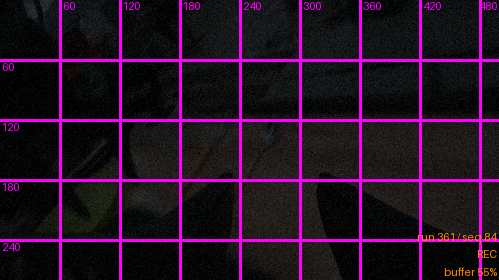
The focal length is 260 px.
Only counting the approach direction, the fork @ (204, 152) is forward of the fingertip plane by 0.353 m.
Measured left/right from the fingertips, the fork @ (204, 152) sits 0.103 m to the left.
